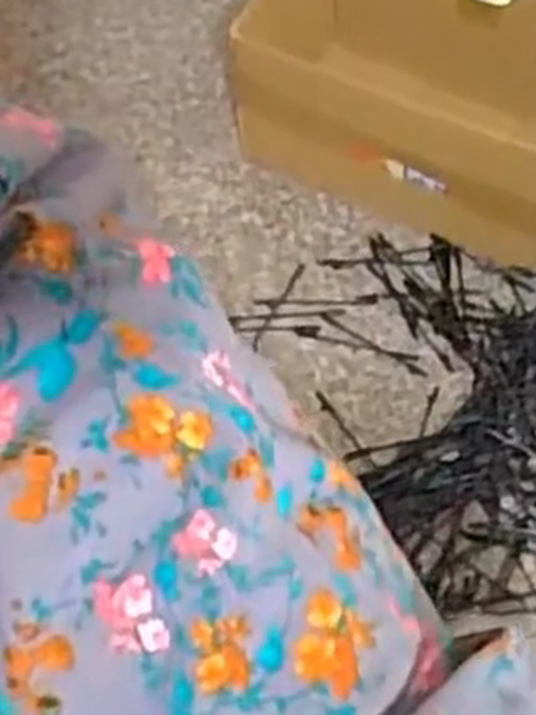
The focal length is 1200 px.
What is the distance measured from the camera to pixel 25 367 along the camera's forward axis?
256 mm

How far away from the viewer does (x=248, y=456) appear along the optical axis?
0.260m

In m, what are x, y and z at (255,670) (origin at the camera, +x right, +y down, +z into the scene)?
(-0.002, 0.062, 0.252)

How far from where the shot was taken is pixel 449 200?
3.632 feet

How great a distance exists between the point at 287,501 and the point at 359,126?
0.869 metres

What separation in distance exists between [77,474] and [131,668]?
4.1 centimetres

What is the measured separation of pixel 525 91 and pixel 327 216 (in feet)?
0.784

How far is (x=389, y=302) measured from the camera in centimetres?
111.6

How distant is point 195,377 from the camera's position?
26.3cm

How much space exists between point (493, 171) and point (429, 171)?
6.4 cm

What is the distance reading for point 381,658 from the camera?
0.841 ft

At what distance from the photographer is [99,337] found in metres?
0.269

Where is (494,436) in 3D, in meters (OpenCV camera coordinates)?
(0.193, 0.067, 1.022)

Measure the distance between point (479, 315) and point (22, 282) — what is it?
87.4 cm

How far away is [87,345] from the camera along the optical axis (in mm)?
268

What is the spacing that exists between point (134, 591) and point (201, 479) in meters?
0.026

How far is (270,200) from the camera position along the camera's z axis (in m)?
1.190

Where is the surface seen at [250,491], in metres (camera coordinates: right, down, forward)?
(-0.003, 0.028, 0.258)
